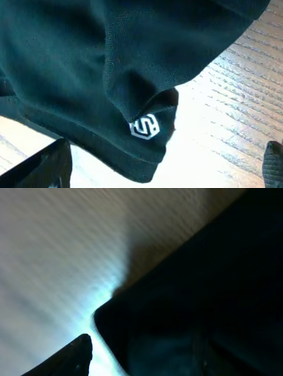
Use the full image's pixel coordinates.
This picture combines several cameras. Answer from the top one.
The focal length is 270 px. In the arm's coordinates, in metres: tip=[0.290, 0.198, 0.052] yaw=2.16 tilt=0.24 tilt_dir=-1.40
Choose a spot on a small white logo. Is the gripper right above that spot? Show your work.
Small white logo: pixel (144, 128)
Going straight down, the gripper lands at: (192, 87)
Error right in the image: about -0.027 m
Error up in the image: about -0.025 m
Image right, in the arm's axes = (cos(yaw), sin(yaw)) = (cos(2.16), sin(2.16)) = (-0.556, 0.831)
Image up, in the arm's axes = (-sin(yaw), cos(yaw)) = (-0.831, -0.556)
Move = error right * image right + error up * image up = -0.027 * (-0.556, 0.831) + (-0.025) * (-0.831, -0.556) = (0.036, -0.009) m
Goal = tip + move = (0.290, 0.198) + (0.036, -0.009) = (0.326, 0.189) m
Distance to move = sqrt(0.036^2 + (-0.009)^2) = 0.037 m
Lined up (within 0.02 m)? 0.037 >= 0.02, so no
